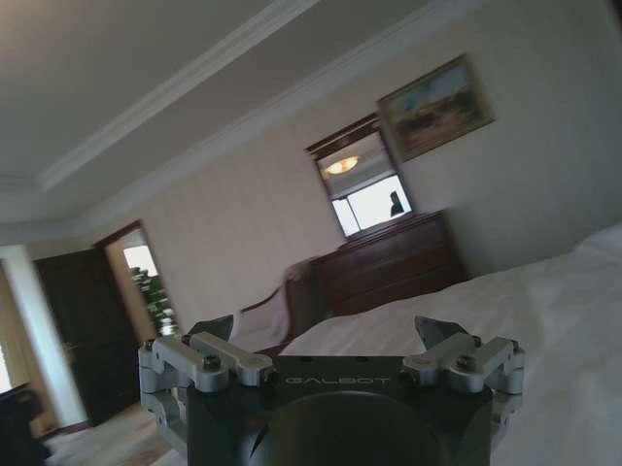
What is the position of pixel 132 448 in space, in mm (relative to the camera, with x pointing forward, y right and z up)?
(3003, -1379, -1685)

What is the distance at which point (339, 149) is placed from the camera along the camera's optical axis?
3.569 m

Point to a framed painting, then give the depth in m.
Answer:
[433, 105], 3.253 m

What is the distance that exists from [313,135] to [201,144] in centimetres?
123.0

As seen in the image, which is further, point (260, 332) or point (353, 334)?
point (260, 332)

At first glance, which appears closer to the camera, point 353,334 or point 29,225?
point 353,334

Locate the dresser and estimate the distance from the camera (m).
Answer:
(389, 268), 3.055 m

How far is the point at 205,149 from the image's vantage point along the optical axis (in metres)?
4.076

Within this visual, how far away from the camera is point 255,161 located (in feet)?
12.976

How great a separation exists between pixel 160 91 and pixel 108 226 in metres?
2.502

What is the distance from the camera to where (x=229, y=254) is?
4.187 m

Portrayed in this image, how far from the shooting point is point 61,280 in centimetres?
443.9

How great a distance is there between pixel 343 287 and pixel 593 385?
2.718 metres

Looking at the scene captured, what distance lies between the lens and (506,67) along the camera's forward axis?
302.4 centimetres

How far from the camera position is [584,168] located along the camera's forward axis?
2891mm

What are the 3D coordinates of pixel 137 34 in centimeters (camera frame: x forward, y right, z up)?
(235.8, -105.4, 126.6)

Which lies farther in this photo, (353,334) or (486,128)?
(486,128)

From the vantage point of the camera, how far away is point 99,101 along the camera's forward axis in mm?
2871

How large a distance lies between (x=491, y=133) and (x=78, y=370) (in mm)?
4861

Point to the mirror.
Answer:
(359, 189)
